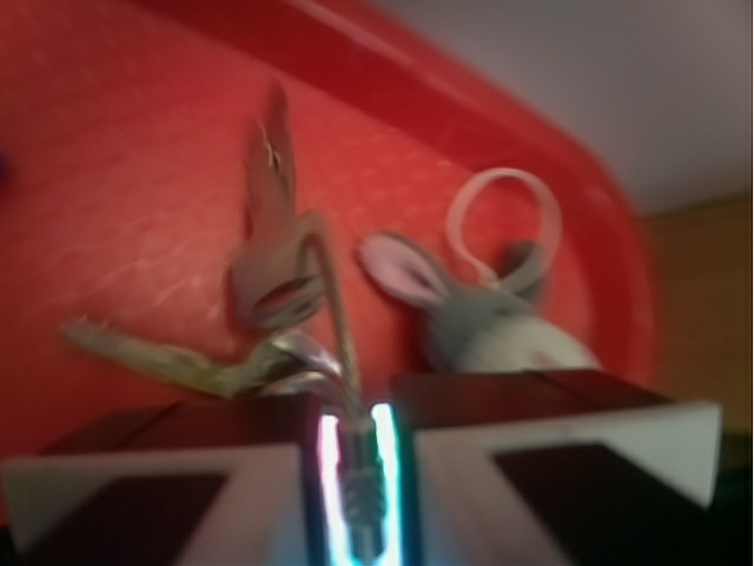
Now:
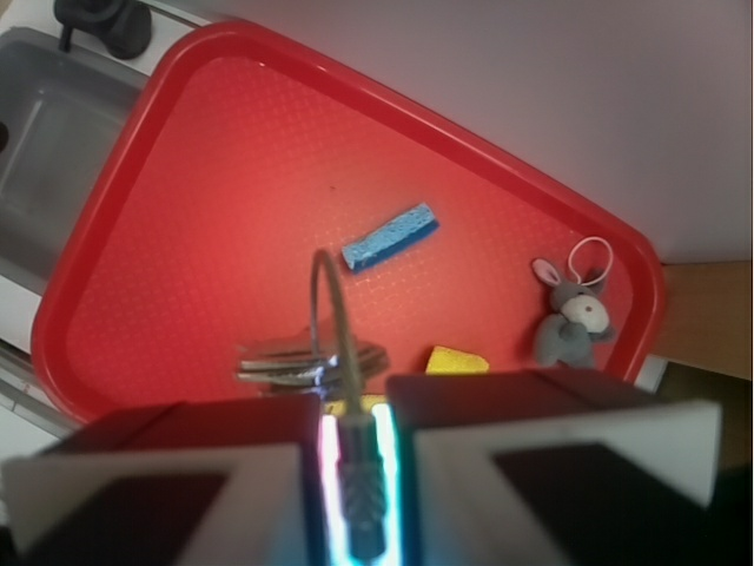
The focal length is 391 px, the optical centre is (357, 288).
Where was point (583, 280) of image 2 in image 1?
[497, 275]
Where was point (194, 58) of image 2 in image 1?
out of view
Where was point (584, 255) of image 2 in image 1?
[483, 216]
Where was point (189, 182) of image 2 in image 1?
out of view
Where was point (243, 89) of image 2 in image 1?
out of view
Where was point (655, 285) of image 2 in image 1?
[636, 267]
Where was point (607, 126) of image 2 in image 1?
out of view
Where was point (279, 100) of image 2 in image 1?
out of view
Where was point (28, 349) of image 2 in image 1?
out of view
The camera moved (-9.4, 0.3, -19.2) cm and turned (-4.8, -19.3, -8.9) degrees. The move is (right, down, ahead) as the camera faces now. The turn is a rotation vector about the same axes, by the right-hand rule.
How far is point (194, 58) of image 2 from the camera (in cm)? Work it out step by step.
Match in image 1: out of view, so can't triangulate
Depth by eye: about 26.0 cm
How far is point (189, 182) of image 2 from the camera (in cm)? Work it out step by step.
Match in image 1: out of view, so can't triangulate
Depth by eye: about 26.7 cm
